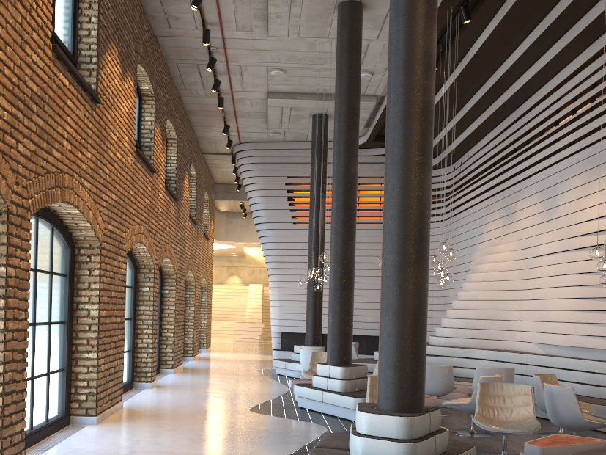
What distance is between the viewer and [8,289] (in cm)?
504

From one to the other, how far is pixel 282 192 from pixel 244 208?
38.0ft

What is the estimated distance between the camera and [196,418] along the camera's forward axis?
27.3ft

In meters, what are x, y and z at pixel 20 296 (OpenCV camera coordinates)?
(-2.37, 0.56, 5.28)

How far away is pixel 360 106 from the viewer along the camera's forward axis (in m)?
14.7

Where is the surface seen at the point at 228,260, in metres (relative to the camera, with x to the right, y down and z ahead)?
(-4.44, 1.99, 38.66)

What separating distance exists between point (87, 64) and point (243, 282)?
3121 cm

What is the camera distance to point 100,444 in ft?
21.4

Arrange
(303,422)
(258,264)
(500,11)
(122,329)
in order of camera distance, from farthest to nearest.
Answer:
(258,264) > (500,11) > (122,329) > (303,422)

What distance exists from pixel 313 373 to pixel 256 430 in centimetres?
383

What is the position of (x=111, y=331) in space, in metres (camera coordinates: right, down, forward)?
(-2.55, 1.37, 8.39)

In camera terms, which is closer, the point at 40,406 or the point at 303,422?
the point at 40,406

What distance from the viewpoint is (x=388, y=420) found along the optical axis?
4.74 m

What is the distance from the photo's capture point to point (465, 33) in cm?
1087

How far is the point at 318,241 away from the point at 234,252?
70.0ft

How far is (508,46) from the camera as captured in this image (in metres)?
10.9

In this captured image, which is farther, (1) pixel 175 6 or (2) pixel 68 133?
(1) pixel 175 6

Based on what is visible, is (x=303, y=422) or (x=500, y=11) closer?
(x=303, y=422)

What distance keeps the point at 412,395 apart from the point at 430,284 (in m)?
12.5

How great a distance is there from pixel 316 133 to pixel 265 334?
23.9 metres

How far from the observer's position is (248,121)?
1643cm

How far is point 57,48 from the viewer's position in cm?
619

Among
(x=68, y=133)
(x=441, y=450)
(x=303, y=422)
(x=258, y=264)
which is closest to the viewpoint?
(x=441, y=450)
